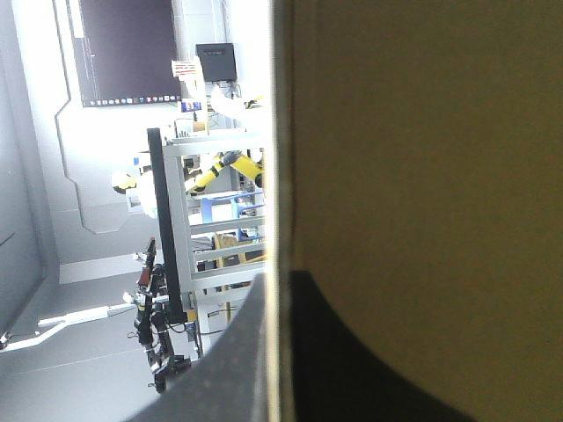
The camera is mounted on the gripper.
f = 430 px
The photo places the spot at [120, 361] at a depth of 3.1 m.
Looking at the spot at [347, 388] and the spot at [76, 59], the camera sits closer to the spot at [347, 388].
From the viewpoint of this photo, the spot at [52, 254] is 4.1 m away.
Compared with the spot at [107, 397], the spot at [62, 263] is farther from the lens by 1.4 m.
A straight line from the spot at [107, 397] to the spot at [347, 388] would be 3.2 m long.
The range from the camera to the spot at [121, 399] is 2.8 m.
